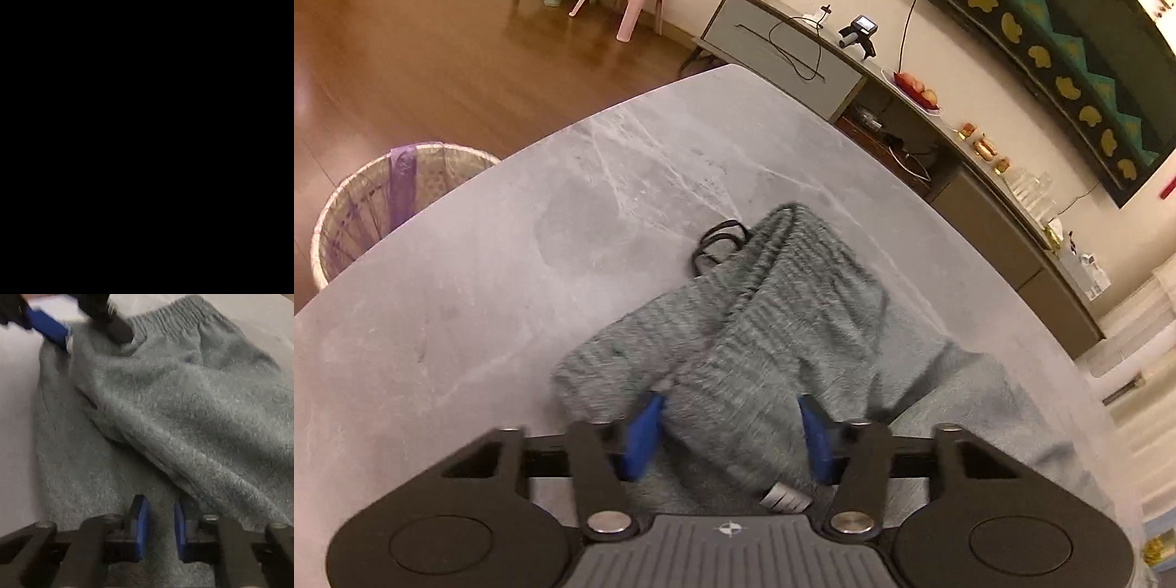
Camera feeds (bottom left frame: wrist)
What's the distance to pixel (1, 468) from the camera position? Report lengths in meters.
~0.183 m
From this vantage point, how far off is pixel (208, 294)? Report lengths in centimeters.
~42.9 cm
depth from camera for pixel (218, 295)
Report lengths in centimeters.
~43.5 cm
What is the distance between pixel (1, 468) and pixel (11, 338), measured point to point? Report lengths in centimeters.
~15.8 cm
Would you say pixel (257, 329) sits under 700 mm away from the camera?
yes
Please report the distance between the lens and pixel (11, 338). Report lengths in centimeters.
~27.7 cm
